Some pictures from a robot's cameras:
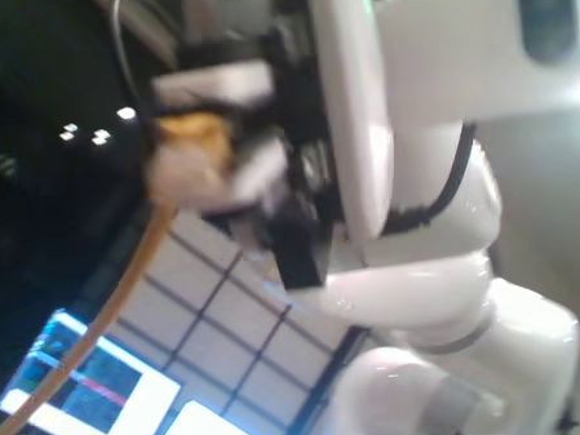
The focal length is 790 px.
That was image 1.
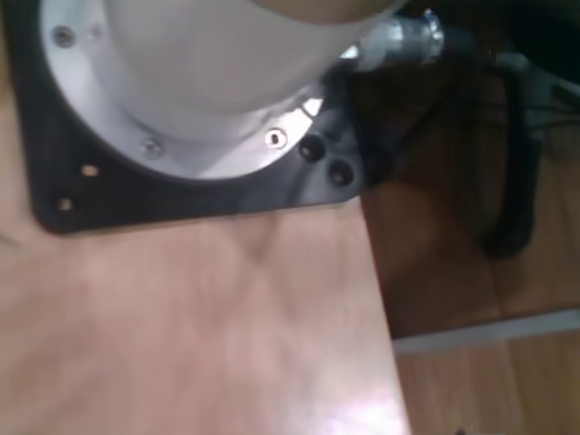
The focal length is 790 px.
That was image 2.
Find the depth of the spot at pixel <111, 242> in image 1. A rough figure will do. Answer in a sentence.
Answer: From the look of it, the spot at pixel <111, 242> in image 1 is 272 centimetres from the camera.
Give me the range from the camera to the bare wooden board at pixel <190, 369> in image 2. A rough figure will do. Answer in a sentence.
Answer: The depth of the bare wooden board at pixel <190, 369> in image 2 is 31 centimetres.
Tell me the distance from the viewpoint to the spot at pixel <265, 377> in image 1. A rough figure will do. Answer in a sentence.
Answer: The camera's distance to the spot at pixel <265, 377> in image 1 comes out to 242 centimetres.
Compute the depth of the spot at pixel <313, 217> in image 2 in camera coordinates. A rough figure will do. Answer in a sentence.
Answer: The spot at pixel <313, 217> in image 2 lies at roughly 35 centimetres from the camera.
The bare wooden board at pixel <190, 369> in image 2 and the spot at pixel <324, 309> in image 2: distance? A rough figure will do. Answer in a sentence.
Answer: Between the bare wooden board at pixel <190, 369> in image 2 and the spot at pixel <324, 309> in image 2, the distance is 7 centimetres.
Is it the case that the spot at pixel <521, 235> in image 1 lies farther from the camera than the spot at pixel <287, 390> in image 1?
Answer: yes
